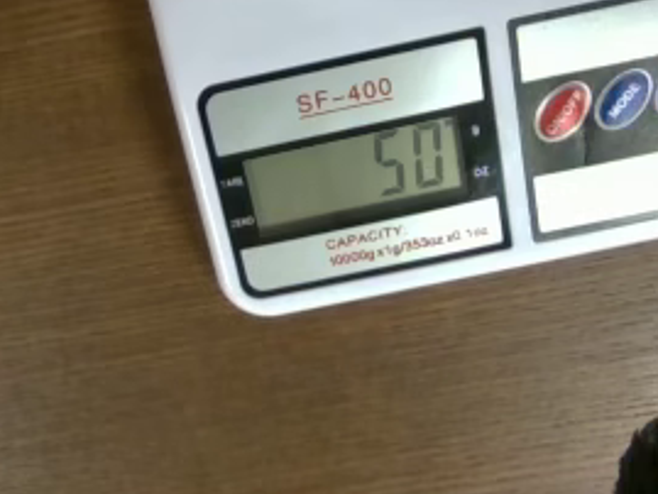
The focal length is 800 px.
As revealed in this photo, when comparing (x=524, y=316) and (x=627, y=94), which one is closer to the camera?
(x=627, y=94)

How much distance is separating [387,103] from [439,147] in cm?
1.7

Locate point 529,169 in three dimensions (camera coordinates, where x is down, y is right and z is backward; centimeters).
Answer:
(-1.9, 4.8, -19.7)

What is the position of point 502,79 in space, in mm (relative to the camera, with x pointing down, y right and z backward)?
(-40, 41, -188)

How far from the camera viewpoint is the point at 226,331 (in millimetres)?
222

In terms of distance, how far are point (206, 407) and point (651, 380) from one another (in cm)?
12.5

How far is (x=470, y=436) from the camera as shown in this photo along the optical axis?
234mm

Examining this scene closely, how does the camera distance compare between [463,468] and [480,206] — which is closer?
[480,206]

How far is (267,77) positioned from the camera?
0.18 metres

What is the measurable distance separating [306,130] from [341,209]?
22 millimetres

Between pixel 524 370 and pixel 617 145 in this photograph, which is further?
pixel 524 370

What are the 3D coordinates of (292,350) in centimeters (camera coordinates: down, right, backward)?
(2.9, -1.1, -22.5)

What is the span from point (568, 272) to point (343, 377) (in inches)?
2.68

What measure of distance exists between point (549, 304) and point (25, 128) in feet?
0.49

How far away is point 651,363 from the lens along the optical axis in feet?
0.76

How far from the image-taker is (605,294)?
0.23 metres

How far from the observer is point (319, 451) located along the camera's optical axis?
0.23 m

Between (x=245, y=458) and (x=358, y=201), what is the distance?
0.282 ft

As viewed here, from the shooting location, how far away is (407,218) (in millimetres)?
199

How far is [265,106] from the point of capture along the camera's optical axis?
0.18 metres

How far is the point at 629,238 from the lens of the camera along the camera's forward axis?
0.20 m
